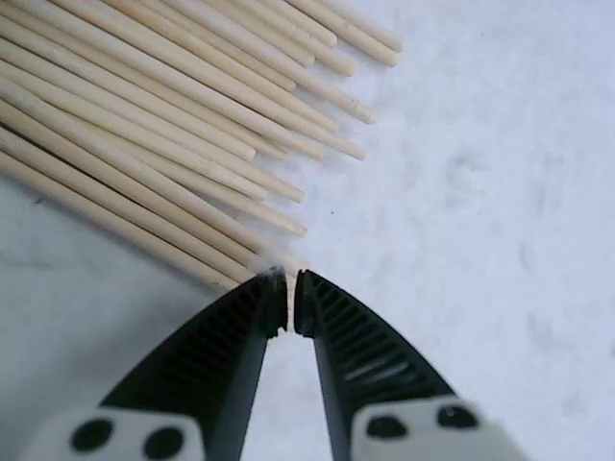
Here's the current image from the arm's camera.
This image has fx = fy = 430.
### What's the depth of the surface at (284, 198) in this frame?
15.6 cm or so.

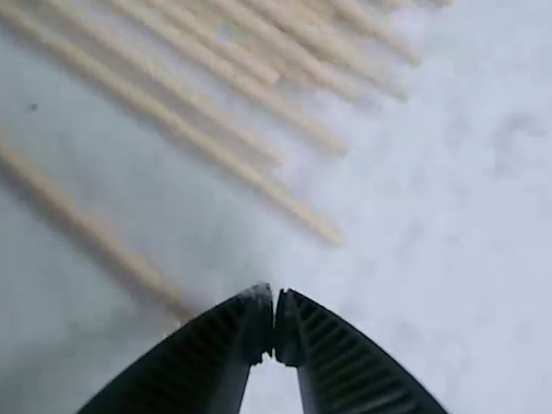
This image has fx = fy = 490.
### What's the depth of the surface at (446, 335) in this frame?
17.7 cm or so.

